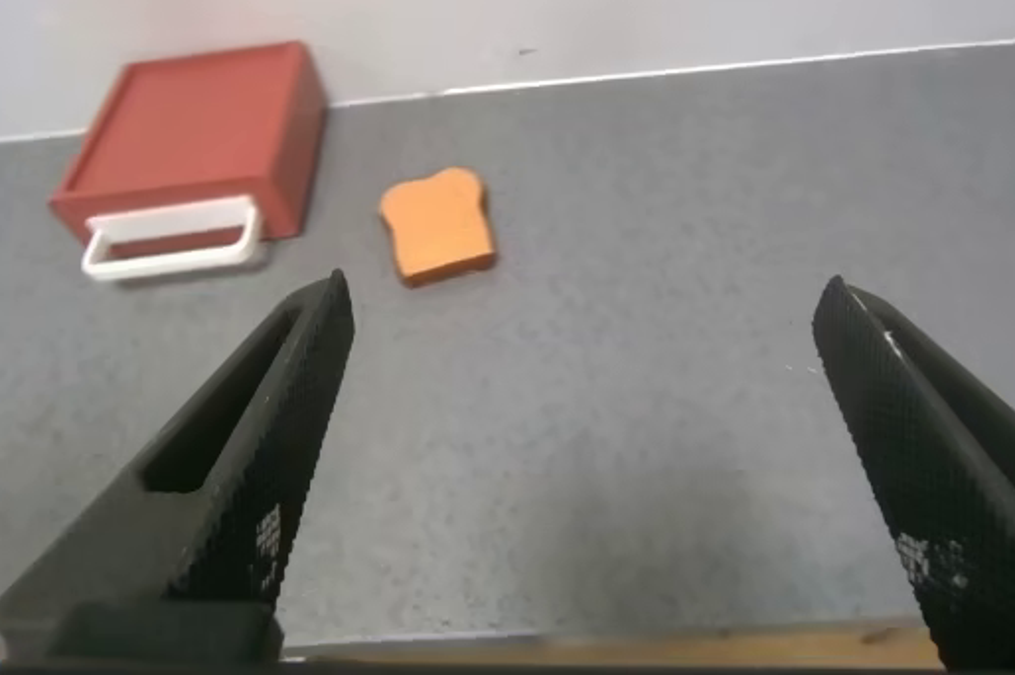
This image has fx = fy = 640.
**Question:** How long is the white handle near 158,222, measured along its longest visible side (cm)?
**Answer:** 15.5 cm

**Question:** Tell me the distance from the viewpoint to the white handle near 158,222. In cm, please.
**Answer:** 56.2 cm

